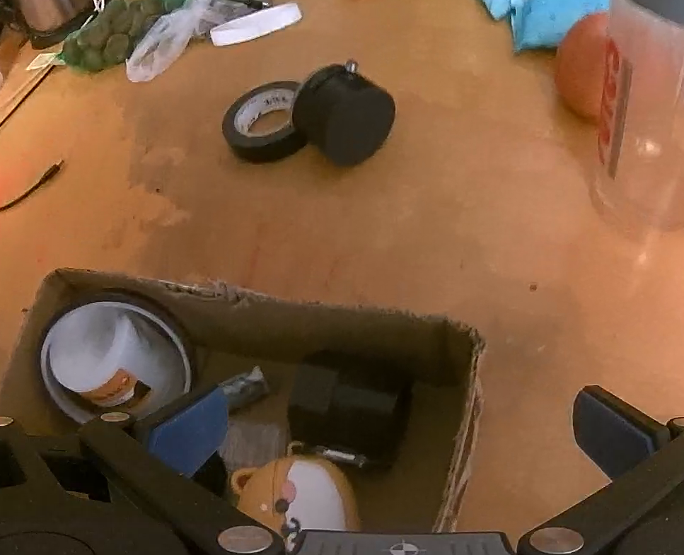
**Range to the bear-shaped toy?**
about 204 mm

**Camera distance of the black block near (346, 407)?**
about 220 mm

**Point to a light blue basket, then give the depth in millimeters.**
I can't see the light blue basket here.

